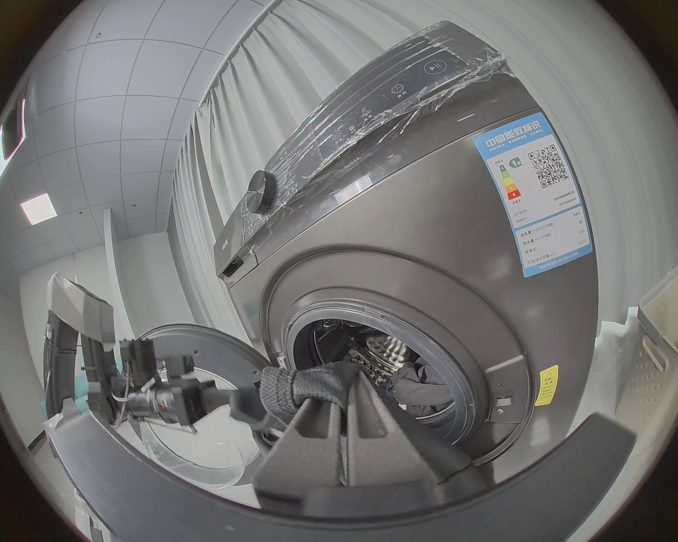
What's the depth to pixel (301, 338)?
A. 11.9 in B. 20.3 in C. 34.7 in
A

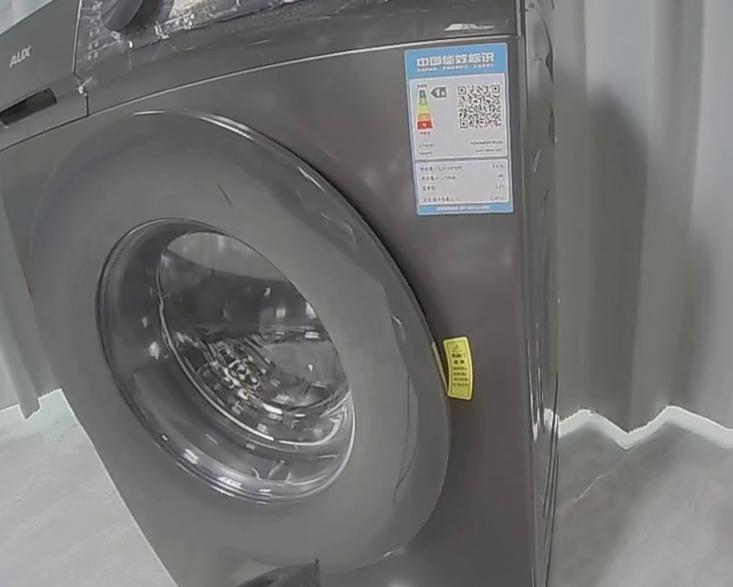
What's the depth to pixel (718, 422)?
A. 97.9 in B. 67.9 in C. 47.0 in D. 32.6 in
D

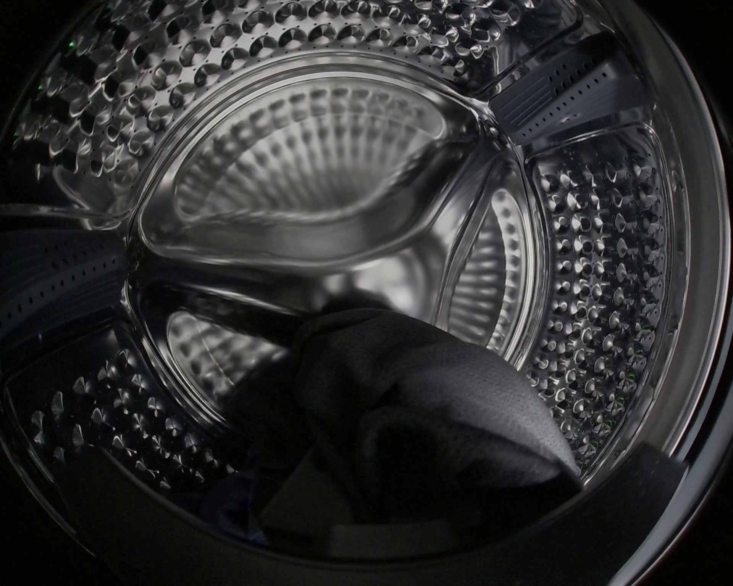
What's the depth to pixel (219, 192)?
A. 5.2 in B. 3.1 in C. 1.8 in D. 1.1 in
A

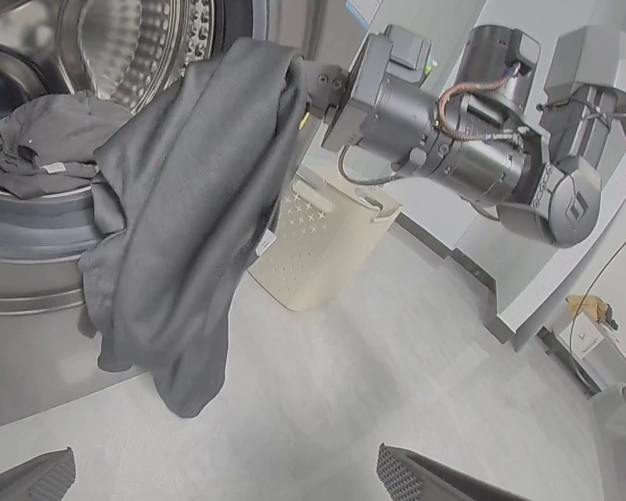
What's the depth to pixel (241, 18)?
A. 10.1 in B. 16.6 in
A

